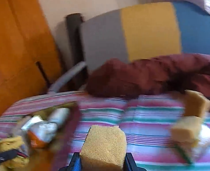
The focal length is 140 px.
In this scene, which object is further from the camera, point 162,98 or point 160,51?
point 160,51

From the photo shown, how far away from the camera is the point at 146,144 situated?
0.883 feet

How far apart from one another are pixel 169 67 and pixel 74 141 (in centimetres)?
35.5

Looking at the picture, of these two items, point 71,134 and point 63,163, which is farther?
point 71,134

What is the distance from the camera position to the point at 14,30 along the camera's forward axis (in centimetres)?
102.6

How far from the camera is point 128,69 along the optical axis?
42.2 centimetres

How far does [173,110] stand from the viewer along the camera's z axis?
339 mm

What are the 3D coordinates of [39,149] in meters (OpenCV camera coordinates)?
(-0.198, 0.180, 0.342)

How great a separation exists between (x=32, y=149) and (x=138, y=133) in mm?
312

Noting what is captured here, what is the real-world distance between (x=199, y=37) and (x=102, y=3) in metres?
0.817

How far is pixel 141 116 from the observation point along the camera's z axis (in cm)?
35.3

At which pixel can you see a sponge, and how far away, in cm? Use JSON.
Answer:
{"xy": [103, 160], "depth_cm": 9.9}

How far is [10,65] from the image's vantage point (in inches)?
40.15

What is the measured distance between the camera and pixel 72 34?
47.15 inches

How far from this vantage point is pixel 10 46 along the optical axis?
1.015 meters

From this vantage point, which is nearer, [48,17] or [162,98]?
[162,98]

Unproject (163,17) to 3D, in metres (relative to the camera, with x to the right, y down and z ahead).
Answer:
(0.389, -0.488, 0.795)

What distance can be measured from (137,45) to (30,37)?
3.381ft
